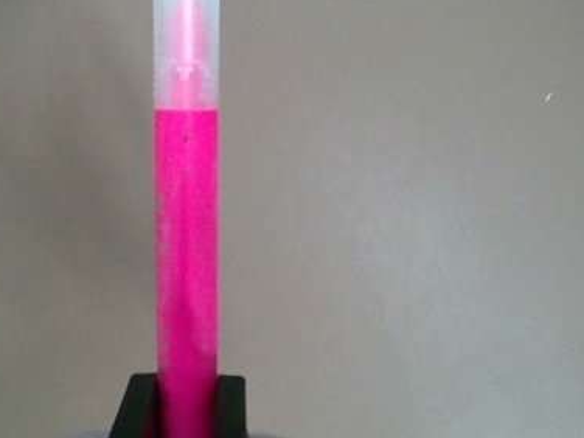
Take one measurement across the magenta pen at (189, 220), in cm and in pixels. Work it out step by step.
Real size ≈ 1.4 cm
Edges: (156, 220), (216, 220)
Size in pixels = 216 − 156 = 60 px
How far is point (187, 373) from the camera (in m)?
0.14
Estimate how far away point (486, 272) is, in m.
0.42
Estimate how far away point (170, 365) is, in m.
0.14
